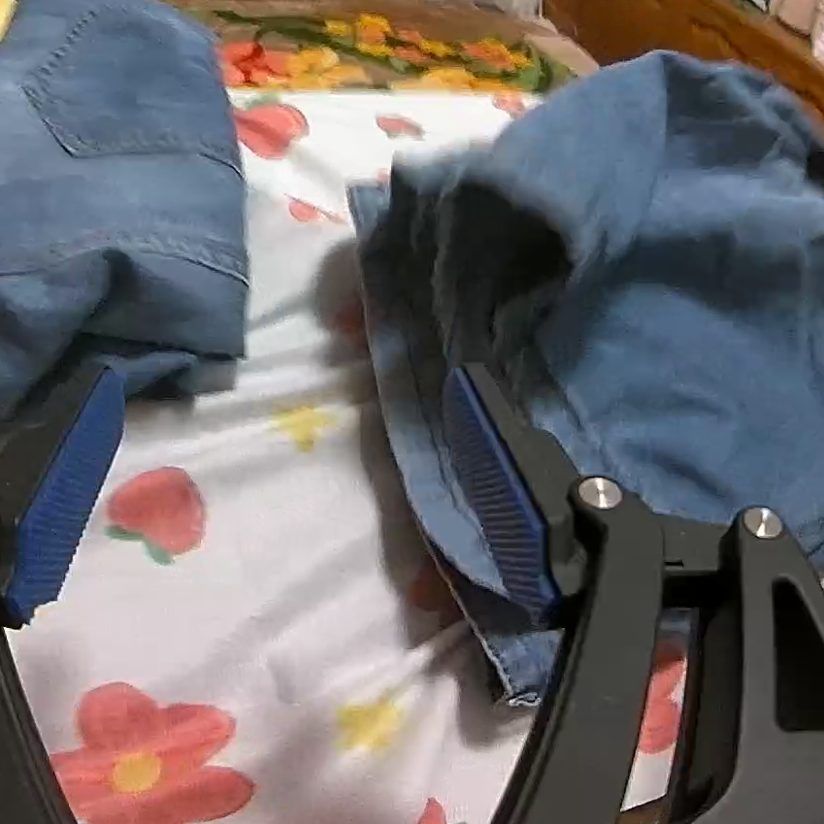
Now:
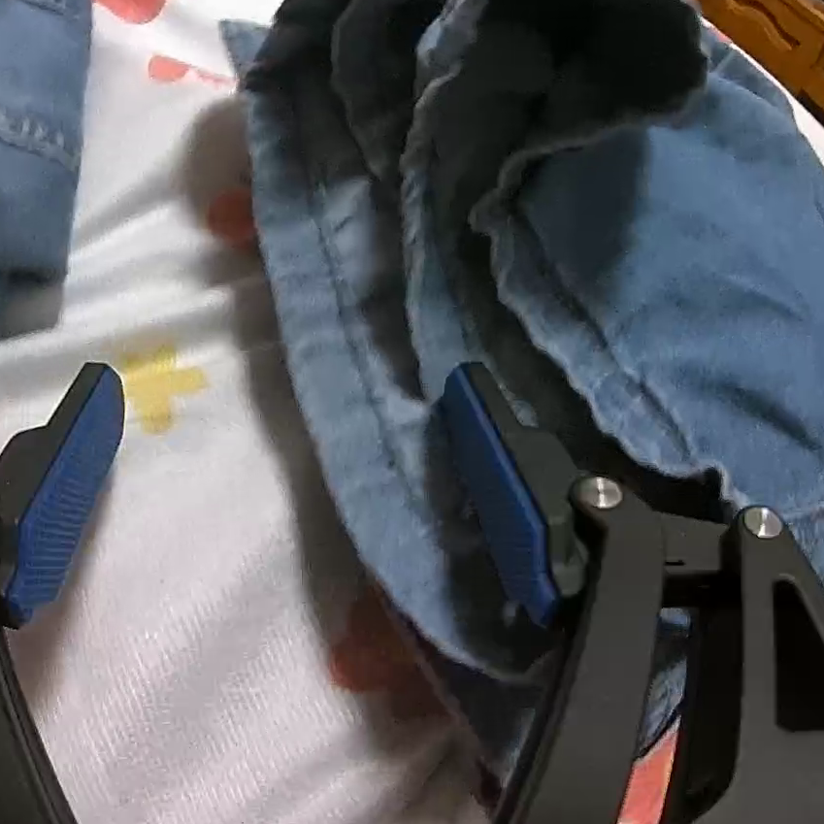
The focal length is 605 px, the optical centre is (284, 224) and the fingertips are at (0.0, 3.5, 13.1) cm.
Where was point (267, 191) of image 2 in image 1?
[372, 311]
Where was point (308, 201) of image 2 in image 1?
[398, 321]
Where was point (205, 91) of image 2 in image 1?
[332, 230]
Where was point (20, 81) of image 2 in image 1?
[213, 222]
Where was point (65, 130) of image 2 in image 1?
[243, 258]
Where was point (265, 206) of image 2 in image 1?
[371, 319]
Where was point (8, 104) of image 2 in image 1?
[209, 240]
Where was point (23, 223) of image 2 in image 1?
[222, 323]
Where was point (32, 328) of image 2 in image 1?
[219, 388]
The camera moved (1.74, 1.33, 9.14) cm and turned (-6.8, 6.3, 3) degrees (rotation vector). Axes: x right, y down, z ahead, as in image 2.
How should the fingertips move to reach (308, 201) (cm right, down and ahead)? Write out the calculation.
Same point in image 1: (398, 321)
Lens distortion: too large to triangulate
Estimated depth ≈ 13.9 cm
Right of the camera = (x − centre x) × depth / focal length = (308 − 284) × 13.9 / 605 = 0.6 cm
Down from the camera = (y − centre y) × depth / focal length = (201 − 224) × 13.9 / 605 = -0.5 cm
Offset = (right, down, depth) − fingertips = (0.6, -0.5, 13.9) − (0.0, 3.5, 13.1) = (0.6, -4.0, 0.8) cm
If I closed now, would that point be between the fingertips? no
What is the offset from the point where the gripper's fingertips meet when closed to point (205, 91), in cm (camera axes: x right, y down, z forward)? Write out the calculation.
Same point in image 1: (332, 230)
Lens distortion: small
Corrected for the turn = (332, 230) rotated by (6.8, -6.3, -3) degrees = (264, 157)
Shift in y = 157 − 91 = 66 px
Pixels from centre = 157 − 224 = -67 px
Depth = (focal length × move down − pixels from centre × move ahead) / shift = (605 × 1.33 − (-67) × 9.14) / 66 = (804.65 − (-612.38)) / 66 = 1417.03 / 66 = 21.5 cm
Right of the camera = (x − centre x) × depth / focal length = (205 − 284) × 21.5 / 605 = -2.8 cm
Down from the camera = (y − centre y) × depth / focal length = (91 − 224) × 21.5 / 605 = -4.7 cm
Offset = (right, down, depth) − fingertips = (-2.8, -4.7, 21.5) − (0.0, 3.5, 13.1) = (-2.8, -8.2, 8.4) cm
If I closed now, would that point be between the fingertips? no
